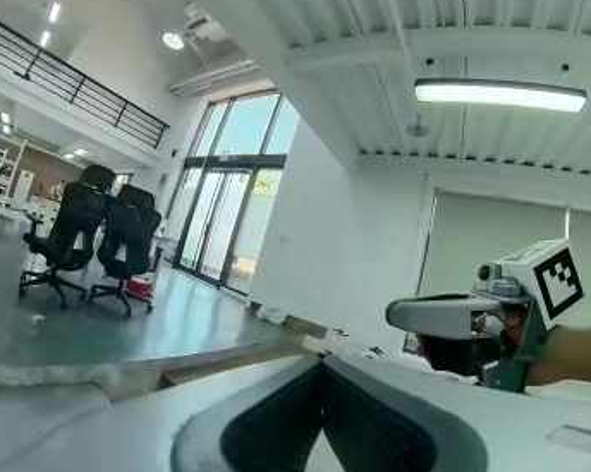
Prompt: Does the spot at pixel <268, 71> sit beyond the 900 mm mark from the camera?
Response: Yep.

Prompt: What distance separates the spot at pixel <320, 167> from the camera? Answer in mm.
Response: 3945 mm.

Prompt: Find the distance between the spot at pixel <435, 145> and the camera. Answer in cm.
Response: 270.9 cm.

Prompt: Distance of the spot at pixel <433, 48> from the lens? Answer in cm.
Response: 136.0 cm.

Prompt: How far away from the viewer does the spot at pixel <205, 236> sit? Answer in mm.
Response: 5411 mm.

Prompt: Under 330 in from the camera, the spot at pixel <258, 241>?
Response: Yep.

